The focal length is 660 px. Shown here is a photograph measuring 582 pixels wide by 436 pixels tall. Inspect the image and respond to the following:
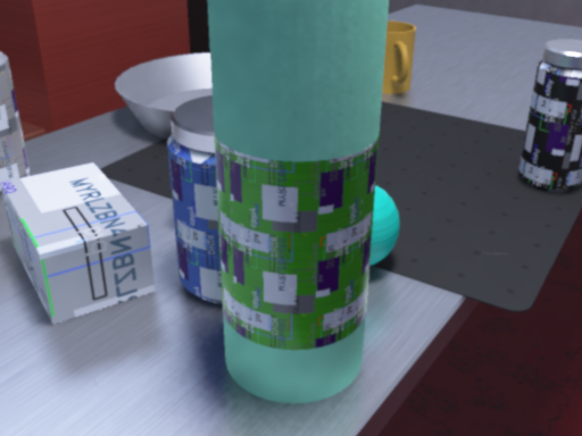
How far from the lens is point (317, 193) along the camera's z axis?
324 mm

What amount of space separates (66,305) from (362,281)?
0.21m

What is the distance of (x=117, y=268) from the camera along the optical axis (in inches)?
18.14

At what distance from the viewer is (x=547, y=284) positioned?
5.882 ft

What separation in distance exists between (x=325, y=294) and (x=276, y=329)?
0.113 ft

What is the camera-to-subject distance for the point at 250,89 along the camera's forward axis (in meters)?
0.30

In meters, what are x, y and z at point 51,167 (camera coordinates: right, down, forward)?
(-0.242, -0.051, 0.673)

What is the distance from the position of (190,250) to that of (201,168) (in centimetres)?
6.7

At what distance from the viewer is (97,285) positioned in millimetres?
458

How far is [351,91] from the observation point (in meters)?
0.31

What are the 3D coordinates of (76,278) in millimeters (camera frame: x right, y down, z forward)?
(-143, 41, 447)

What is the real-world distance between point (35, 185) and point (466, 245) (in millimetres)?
345

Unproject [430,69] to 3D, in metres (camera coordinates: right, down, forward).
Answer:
(0.211, -0.224, 0.990)

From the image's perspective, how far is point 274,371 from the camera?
0.38 m

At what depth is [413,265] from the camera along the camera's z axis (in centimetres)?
51.7

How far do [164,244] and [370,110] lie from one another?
0.902ft

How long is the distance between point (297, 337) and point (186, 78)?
585mm

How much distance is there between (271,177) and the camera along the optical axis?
1.053 feet
